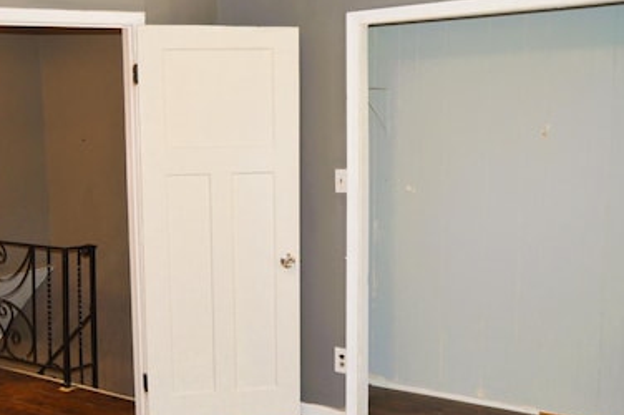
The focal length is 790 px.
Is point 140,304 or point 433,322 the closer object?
point 140,304

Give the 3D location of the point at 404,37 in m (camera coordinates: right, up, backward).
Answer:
(0.50, 0.94, -4.50)

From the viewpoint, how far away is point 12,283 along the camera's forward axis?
21.6ft

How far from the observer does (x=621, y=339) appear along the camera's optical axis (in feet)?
13.1

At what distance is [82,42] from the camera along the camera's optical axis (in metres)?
6.32

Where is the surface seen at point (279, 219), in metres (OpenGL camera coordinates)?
(-0.16, -0.06, -3.95)

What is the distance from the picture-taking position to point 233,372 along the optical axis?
12.9 ft

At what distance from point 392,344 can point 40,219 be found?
3.46m

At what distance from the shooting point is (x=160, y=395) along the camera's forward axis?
385 cm

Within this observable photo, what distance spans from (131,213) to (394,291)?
165 cm

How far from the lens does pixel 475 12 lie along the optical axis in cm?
360

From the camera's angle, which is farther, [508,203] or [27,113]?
[27,113]

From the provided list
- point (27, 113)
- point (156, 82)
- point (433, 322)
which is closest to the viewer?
point (156, 82)

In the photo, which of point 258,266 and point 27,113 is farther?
point 27,113

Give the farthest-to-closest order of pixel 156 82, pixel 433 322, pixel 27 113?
pixel 27 113 > pixel 433 322 > pixel 156 82

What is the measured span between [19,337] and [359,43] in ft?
11.8

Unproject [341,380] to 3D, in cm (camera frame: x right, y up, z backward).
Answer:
(15, -89, -406)

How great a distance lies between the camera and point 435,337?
14.9 ft

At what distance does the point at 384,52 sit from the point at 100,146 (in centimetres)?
269

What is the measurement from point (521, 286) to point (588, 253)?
0.38 meters

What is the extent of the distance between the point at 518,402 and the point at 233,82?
227 cm

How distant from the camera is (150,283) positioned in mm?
3796

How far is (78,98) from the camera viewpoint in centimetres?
635
